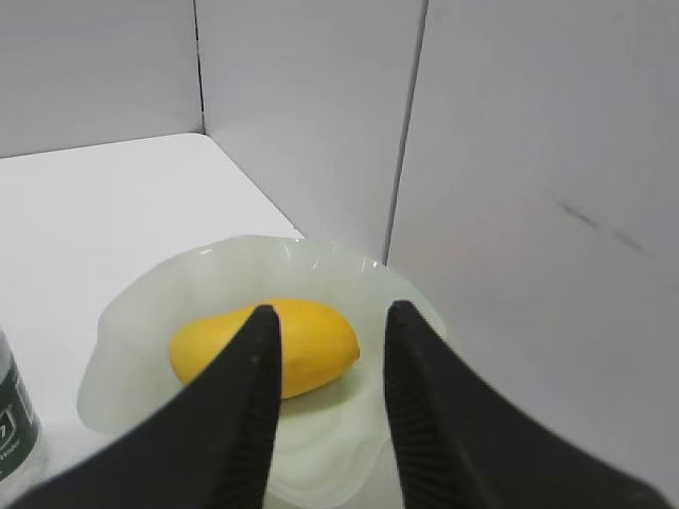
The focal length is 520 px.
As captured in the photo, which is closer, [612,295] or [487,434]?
[487,434]

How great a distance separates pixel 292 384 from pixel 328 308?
5.8 centimetres

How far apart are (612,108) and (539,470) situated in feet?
0.637

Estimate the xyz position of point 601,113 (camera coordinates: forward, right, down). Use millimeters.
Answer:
(221, 109, -51)

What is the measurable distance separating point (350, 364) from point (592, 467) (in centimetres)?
27.5

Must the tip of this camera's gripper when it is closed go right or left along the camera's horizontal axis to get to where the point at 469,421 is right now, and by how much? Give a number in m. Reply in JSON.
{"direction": "right", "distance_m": 0.019}

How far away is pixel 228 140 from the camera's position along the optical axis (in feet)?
1.996

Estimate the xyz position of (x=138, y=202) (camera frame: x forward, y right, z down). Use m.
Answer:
(0.522, -0.202, -0.033)

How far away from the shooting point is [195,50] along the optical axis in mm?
613

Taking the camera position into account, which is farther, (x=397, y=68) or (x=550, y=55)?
(x=397, y=68)

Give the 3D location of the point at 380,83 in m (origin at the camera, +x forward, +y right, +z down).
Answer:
(0.340, 0.025, -0.099)

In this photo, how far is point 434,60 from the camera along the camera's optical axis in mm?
295

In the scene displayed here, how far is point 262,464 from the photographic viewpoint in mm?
98

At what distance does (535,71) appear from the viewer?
0.793 ft

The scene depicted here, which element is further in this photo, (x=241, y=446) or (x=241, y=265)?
(x=241, y=265)

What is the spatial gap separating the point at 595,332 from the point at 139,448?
0.237 meters

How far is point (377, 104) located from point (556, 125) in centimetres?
13.8

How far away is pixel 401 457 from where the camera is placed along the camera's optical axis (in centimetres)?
10.5

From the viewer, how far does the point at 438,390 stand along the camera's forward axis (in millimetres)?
83

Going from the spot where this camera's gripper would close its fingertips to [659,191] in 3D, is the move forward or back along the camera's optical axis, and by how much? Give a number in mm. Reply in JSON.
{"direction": "forward", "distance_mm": 88}

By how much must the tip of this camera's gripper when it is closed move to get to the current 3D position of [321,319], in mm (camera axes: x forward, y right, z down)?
(203, -11, 27)

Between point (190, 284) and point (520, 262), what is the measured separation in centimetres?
21.9

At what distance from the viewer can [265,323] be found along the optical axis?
0.106 meters

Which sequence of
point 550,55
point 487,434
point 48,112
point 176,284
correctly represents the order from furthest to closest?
point 48,112
point 176,284
point 550,55
point 487,434

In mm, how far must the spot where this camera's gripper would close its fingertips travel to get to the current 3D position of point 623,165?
162

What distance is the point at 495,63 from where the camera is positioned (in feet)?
0.850

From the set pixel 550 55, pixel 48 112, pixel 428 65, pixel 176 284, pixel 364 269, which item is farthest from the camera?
pixel 48 112
